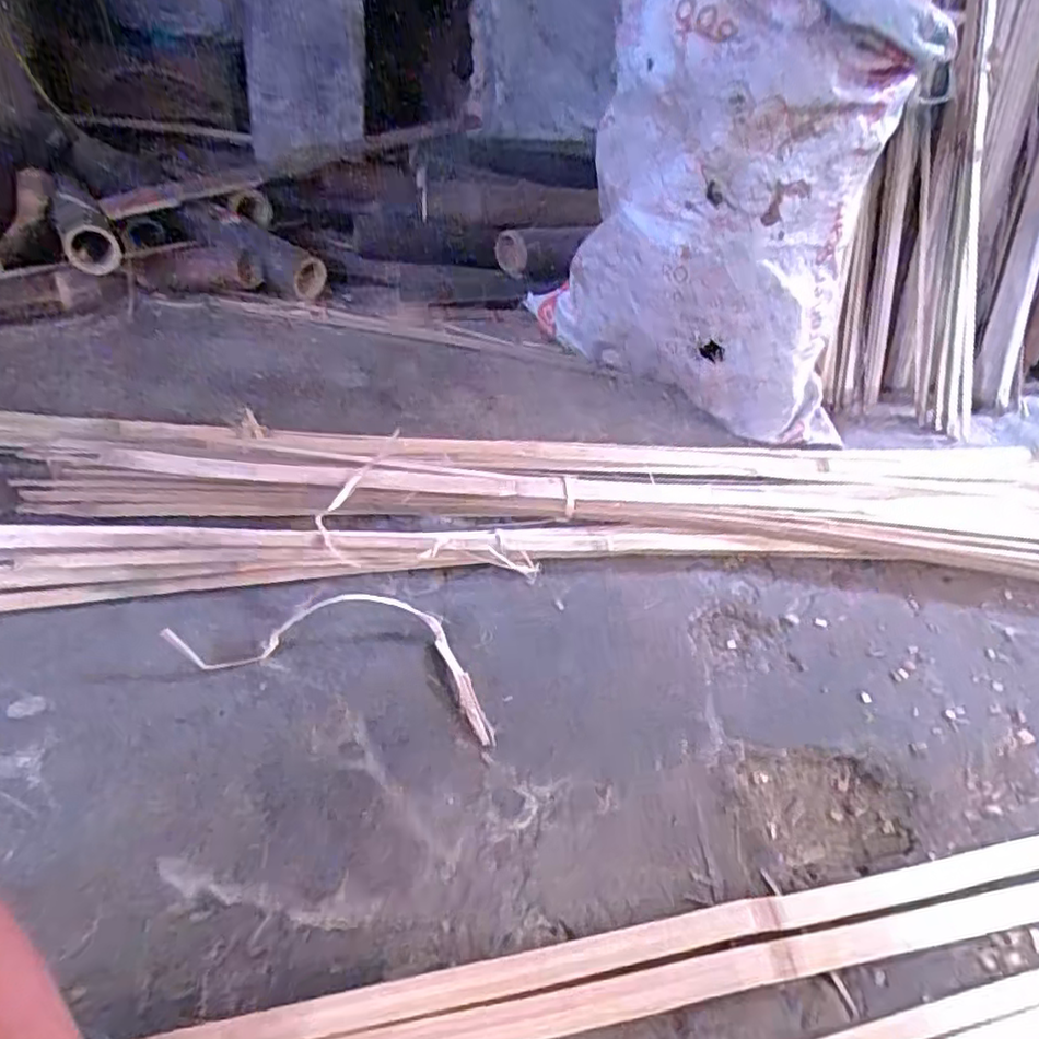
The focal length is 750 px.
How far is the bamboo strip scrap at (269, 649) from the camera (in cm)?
74.2
